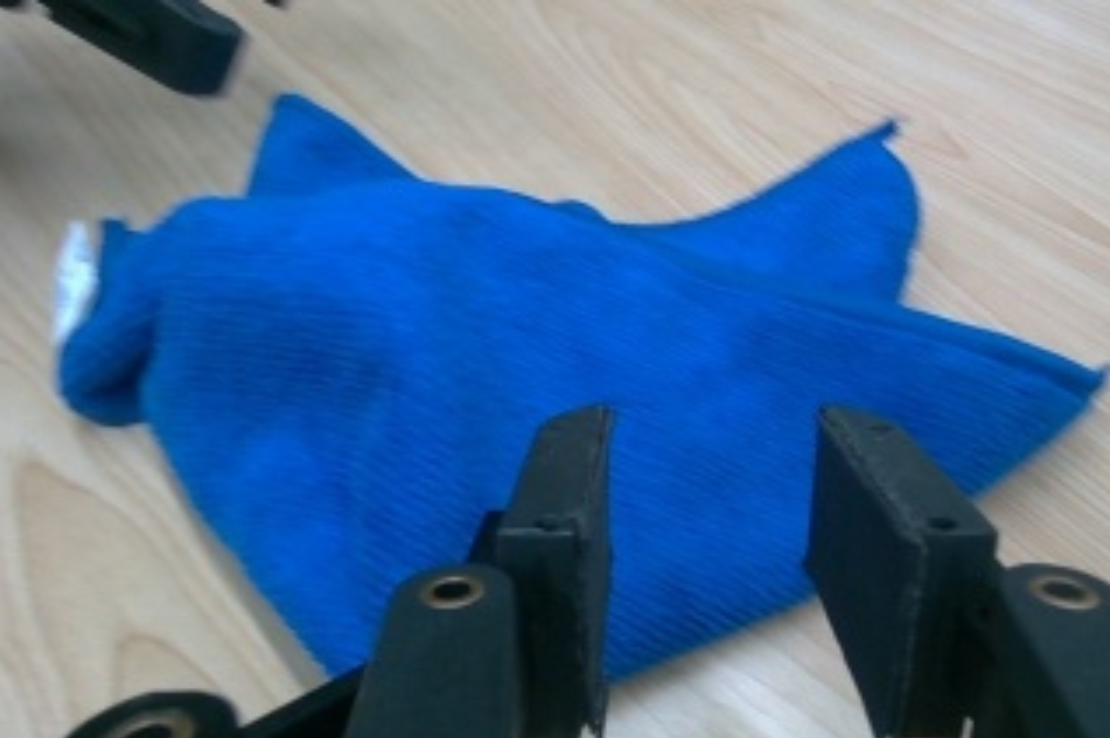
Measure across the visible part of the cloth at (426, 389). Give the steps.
Physical size ≈ 23.5 cm
Opposite edges: (60, 372), (1074, 420)
Apparent size = √((1074 - 60)² + (420 - 372)²) = 1015 px
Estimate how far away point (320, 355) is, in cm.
15.9
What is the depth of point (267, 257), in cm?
16.3
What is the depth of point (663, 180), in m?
0.249
